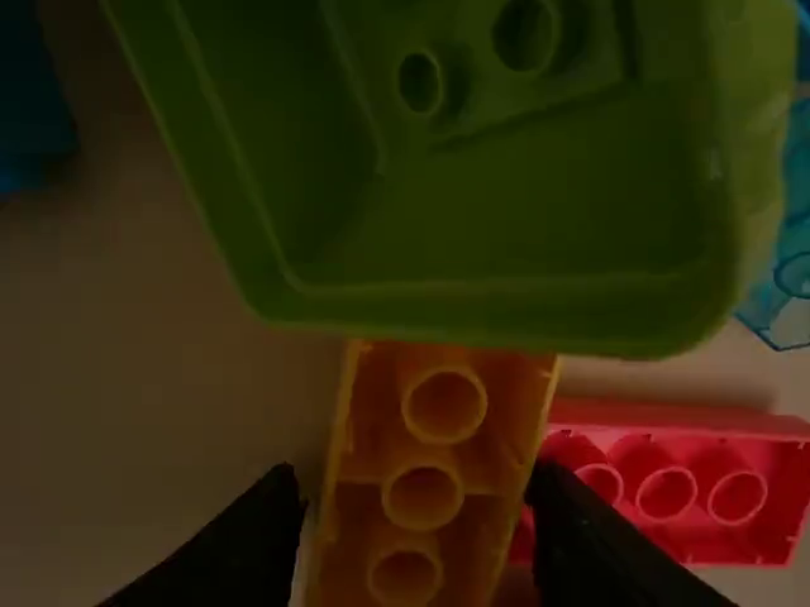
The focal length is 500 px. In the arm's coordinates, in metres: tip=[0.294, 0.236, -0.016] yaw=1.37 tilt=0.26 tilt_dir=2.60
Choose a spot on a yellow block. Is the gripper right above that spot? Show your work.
Yellow block: at (424, 497)
Where the gripper would land: (418, 487)
Gap right in the picture ≈ 0.000 m
Gap up in the picture ≈ 0.007 m (measured parallel to the ground, though from here the point appears below the landing spot)
Picture right, in the arm's axes = (cos(yaw), sin(yaw)) = (cos(1.37), sin(1.37)) = (0.199, 0.980)
Picture up, in the arm's axes = (-sin(yaw), cos(yaw)) = (-0.980, 0.199)
Move = gap right * picture right + gap up * picture up = 0.000 * (0.199, 0.980) + 0.007 * (-0.980, 0.199) = (-0.007, 0.001) m
Target = tip + move = (0.294, 0.236) + (-0.007, 0.001) = (0.287, 0.237) m
Length of the move = sqrt((-0.007)^2 + 0.001^2) = 0.007 m
Lined up (within 0.02 m)? 0.007 < 0.02, so yes
